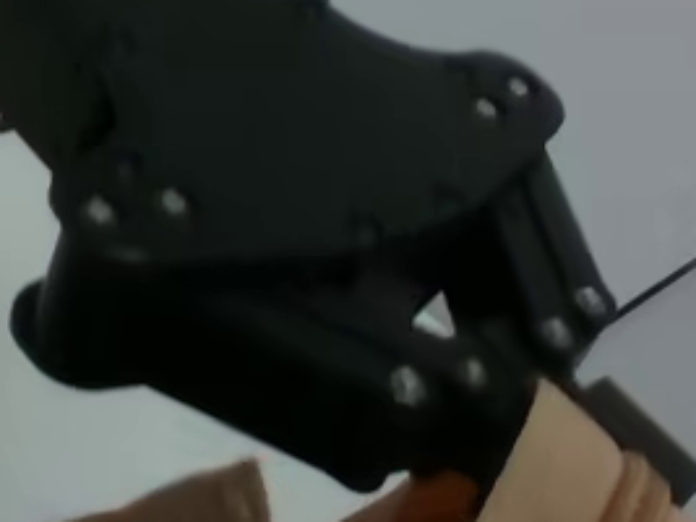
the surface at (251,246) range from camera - 0.18 metres
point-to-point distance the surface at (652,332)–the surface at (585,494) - 0.56 metres
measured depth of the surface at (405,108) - 0.20 metres
